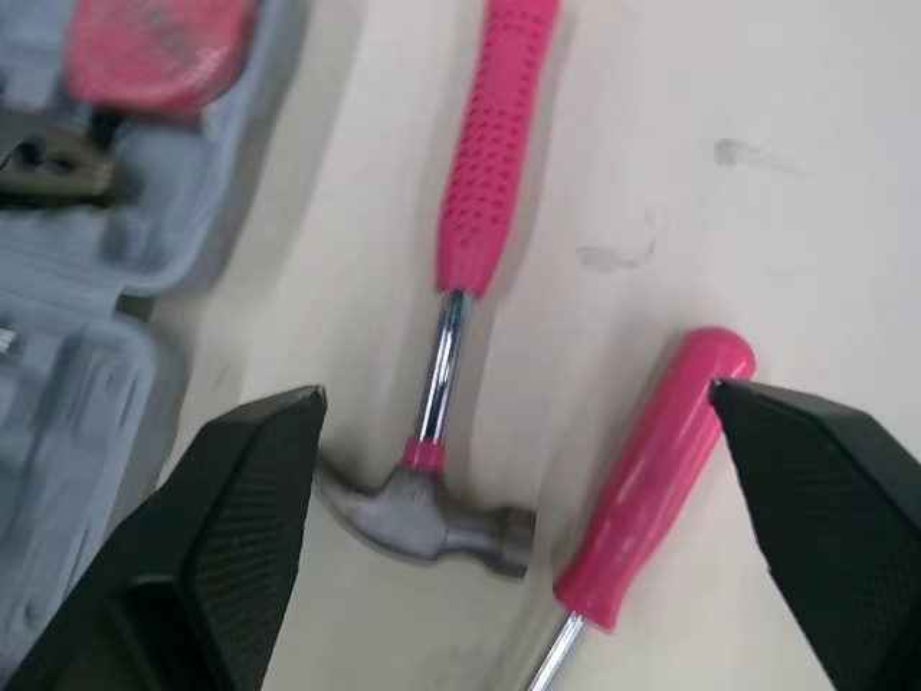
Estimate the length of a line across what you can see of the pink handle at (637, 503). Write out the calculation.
Actual span ≈ 8.3 cm
Endpoints: (579, 614), (730, 332)
Span in pixels = √((730 - 579)² + (614 - 332)²) = 320 px
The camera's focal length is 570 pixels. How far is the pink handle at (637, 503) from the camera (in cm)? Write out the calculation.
Depth = focal length × actual span / span in pixels = 570 × 8.3 / 320 = 14.8 cm
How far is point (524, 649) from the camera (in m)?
0.153
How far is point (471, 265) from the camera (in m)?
0.162
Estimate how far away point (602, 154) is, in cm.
17.4
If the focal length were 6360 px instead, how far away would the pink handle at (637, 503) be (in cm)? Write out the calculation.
Depth = focal length × actual span / span in pixels = 6360 × 8.3 / 320 = 165.0 cm
